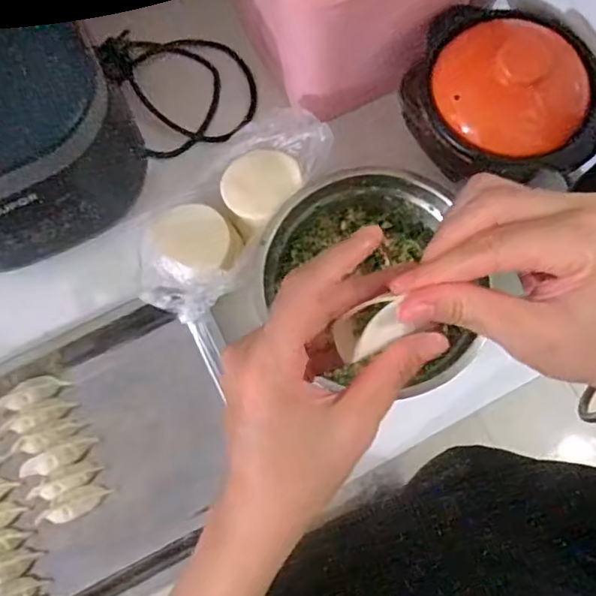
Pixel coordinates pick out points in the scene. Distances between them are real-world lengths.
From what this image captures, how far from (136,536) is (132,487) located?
0.048m

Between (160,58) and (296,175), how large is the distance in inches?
9.35

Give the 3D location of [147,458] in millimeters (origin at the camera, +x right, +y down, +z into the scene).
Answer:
(-157, 167, 624)

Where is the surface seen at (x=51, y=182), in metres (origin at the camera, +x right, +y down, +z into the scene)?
(-0.236, -0.111, 0.573)

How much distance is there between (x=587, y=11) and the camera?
21.32 inches

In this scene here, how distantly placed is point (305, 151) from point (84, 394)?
333mm

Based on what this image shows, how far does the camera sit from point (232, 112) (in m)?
0.690

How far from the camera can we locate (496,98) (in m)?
0.532

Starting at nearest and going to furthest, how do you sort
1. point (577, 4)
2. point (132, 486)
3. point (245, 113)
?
point (577, 4), point (132, 486), point (245, 113)

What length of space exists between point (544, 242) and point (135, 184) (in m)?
0.485

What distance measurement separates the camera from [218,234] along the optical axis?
0.597 metres

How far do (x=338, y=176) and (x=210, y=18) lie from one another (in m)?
0.266

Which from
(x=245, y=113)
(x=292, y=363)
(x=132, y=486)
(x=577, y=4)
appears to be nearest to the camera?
(x=292, y=363)

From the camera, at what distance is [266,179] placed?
0.605 metres

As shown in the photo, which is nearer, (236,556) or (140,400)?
(236,556)

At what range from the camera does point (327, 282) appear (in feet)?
0.852

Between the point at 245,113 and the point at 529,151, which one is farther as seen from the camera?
the point at 245,113

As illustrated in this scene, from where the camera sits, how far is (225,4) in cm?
70.1

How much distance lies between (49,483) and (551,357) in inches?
19.55

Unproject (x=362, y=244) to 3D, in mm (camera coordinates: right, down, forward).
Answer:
(29, -24, 267)

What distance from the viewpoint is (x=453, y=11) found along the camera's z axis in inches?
22.99

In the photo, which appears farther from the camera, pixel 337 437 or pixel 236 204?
pixel 236 204

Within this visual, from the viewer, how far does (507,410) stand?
0.498m
